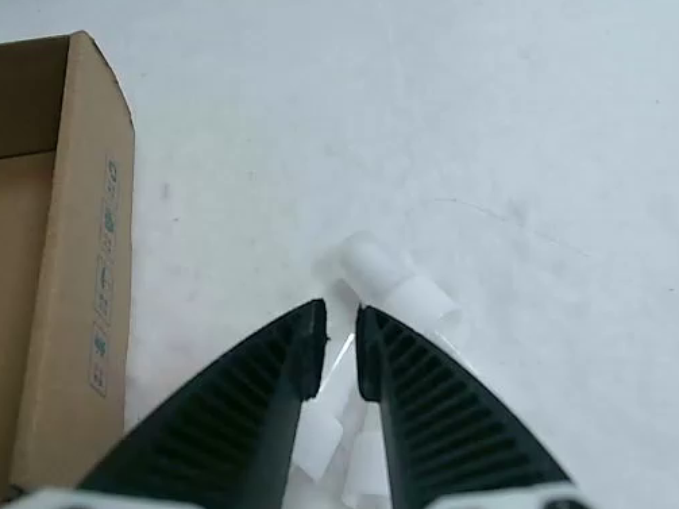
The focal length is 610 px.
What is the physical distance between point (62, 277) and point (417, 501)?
11.5 centimetres

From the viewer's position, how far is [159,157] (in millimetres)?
252

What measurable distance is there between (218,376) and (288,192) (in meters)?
0.137

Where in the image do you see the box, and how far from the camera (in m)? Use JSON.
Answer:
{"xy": [85, 220], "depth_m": 0.183}

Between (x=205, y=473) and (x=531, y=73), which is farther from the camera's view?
(x=531, y=73)

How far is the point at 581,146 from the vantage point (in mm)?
245

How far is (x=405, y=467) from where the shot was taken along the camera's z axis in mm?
89

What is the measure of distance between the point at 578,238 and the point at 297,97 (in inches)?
5.22

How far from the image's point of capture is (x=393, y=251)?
0.717ft

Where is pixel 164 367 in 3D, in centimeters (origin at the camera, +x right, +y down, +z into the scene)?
(-5.6, 3.7, 20.0)

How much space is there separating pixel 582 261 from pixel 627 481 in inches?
2.96

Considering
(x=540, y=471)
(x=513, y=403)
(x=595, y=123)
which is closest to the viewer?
(x=540, y=471)

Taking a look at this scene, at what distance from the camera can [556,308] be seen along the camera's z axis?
0.204 meters

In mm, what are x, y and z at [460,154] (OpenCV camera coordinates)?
(50, -41, 246)

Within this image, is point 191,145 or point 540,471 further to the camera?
point 191,145

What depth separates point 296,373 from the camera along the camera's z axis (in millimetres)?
122

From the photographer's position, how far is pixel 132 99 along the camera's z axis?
0.273 m

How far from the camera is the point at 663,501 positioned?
170 mm
